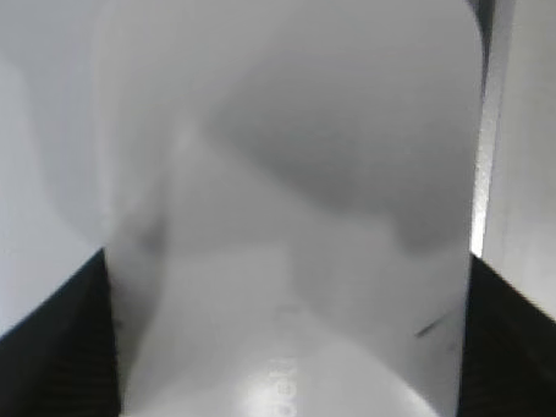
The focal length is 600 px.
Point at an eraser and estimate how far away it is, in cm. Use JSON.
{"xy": [287, 193], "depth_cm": 9.6}
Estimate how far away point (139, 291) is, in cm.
10.2
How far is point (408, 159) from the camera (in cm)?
9.5
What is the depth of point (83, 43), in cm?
15.1
